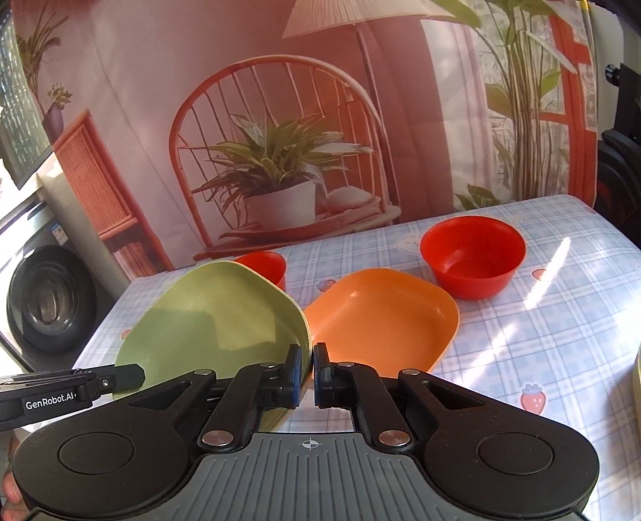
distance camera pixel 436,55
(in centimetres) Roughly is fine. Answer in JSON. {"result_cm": 35}
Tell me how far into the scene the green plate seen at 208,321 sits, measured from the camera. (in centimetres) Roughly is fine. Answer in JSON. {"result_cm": 20}
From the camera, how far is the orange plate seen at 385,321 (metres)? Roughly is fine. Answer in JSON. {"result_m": 0.29}
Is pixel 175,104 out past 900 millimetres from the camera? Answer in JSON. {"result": false}
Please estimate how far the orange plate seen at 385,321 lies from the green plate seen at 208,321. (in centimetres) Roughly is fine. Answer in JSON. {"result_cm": 18}
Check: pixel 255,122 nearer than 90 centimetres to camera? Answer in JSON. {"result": true}
